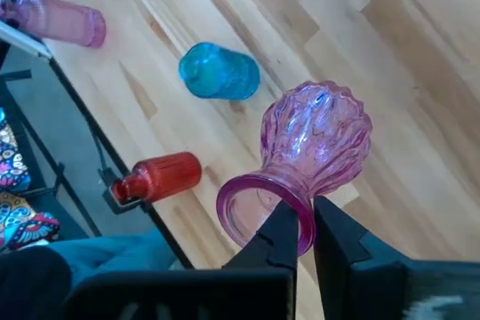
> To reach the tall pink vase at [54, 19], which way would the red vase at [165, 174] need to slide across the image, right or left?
left
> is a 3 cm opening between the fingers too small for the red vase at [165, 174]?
yes
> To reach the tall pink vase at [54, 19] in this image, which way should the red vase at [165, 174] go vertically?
up
